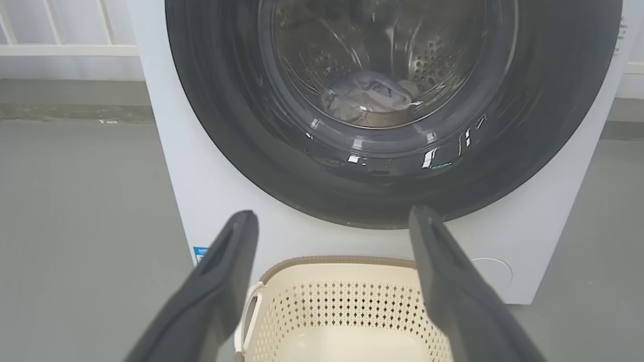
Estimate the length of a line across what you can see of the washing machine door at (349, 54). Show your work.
True size ≈ 46.0 cm
Opposite edges: (172, 54), (610, 54)
Apparent size = 610 - 172 = 438 px
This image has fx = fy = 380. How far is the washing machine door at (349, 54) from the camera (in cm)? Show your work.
Distance = focal length × true size / apparent size = 380 × 46.0 / 438 = 39.9 cm
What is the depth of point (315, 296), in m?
0.583
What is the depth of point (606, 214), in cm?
89.5
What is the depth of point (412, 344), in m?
0.584
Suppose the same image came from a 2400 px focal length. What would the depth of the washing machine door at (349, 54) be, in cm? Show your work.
Distance = focal length × true size / apparent size = 2400 × 46.0 / 438 = 252.1 cm
